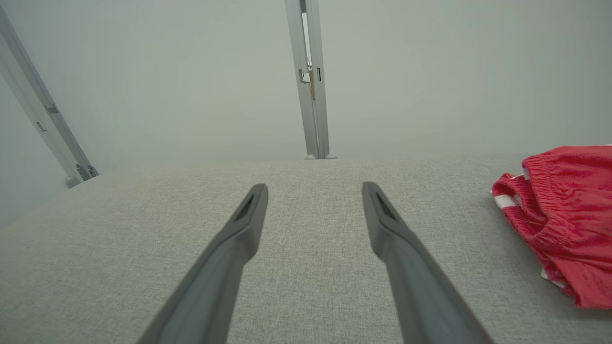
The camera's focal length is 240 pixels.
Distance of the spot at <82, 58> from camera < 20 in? no
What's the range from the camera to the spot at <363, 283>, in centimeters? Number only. 21.3
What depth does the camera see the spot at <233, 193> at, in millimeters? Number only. 369
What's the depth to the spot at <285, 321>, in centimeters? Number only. 19.3
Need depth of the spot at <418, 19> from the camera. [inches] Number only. 21.7
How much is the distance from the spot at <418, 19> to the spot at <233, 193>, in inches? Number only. 22.8
